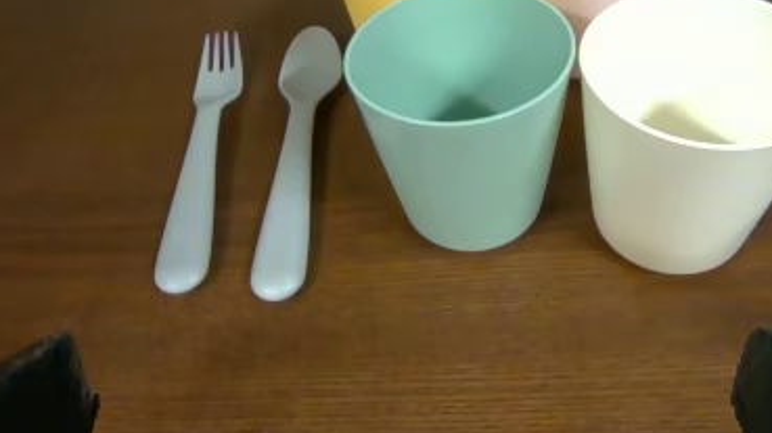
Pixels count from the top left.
Which of the white spoon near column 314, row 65 and the white fork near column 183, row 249 has the smaller distance to the fingertips? Tell me briefly.
Answer:
Nearer: the white fork
